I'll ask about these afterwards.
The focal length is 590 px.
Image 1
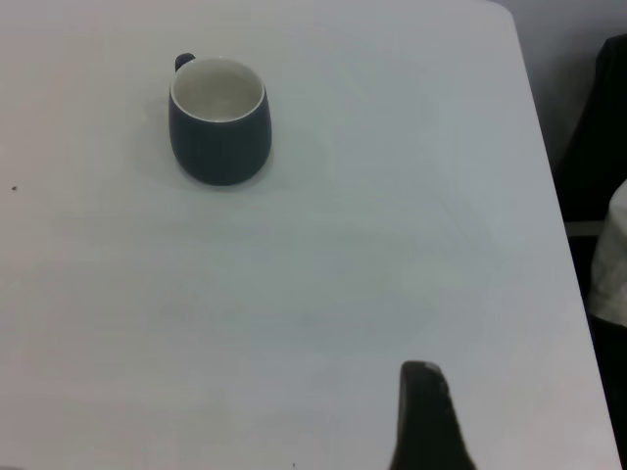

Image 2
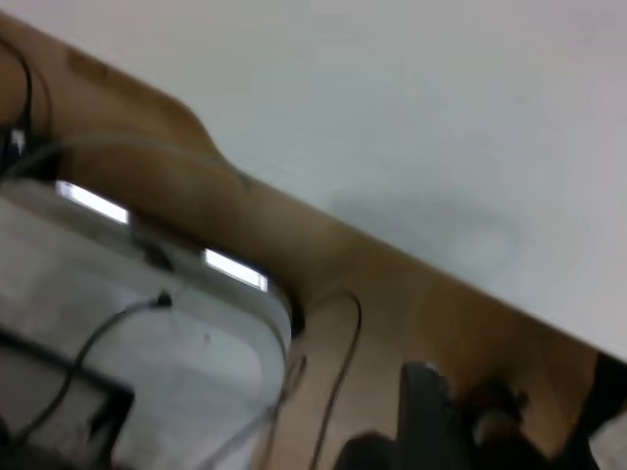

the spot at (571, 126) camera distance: 42.4 centimeters.
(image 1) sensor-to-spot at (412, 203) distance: 56.3 centimeters.
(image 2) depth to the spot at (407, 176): 43.1 centimeters.
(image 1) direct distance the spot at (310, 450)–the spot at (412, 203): 24.6 centimeters.
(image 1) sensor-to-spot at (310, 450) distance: 44.2 centimeters.
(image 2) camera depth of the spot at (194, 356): 45.9 centimeters.
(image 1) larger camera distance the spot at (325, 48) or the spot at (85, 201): The spot at (325, 48).
